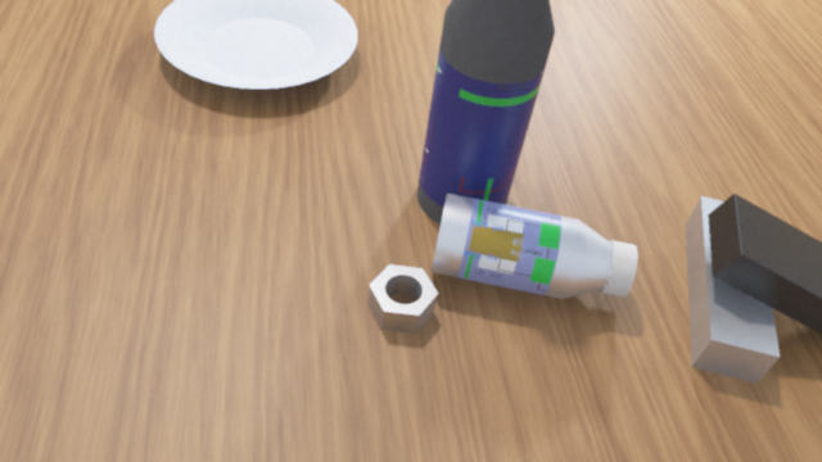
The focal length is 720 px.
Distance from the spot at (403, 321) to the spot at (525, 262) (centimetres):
7
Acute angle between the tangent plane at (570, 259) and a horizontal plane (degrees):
45
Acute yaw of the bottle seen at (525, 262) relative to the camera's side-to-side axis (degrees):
10
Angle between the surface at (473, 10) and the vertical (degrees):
24
